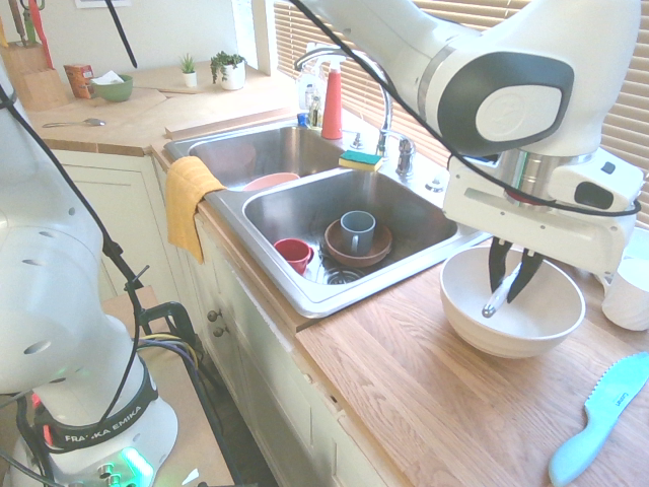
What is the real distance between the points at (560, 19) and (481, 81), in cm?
7.6
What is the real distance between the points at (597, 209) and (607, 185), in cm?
2.8
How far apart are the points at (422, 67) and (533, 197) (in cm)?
17.6
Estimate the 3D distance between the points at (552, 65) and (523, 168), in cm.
10.7
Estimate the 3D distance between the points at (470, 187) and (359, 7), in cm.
23.2
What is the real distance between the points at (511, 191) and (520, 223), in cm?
4.5
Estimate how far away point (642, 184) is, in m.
0.366
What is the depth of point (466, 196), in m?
0.480
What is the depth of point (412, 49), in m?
0.386
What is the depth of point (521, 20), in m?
0.311
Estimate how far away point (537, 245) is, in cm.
44.6
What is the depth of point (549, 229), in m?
0.428
